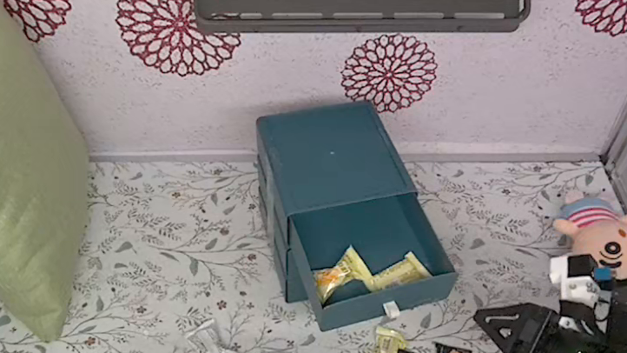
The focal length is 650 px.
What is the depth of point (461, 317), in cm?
102.6
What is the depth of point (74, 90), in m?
1.168
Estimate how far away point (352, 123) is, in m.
0.982
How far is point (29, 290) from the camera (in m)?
0.930
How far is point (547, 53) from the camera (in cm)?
112.6
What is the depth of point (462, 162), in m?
1.238
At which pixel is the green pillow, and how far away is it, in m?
(7, 196), 0.865 m
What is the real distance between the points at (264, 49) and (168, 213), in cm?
33.6
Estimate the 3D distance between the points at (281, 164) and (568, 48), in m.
0.580
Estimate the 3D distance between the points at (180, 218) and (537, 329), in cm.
65.3
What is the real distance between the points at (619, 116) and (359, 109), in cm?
55.7
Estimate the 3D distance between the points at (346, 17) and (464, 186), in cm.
42.5
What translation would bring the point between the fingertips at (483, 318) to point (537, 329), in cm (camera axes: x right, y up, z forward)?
2.4, 0.5, -10.6
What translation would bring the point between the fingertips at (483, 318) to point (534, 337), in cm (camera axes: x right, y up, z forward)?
2.1, -0.4, -10.8
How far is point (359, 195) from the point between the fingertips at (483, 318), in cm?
23.0
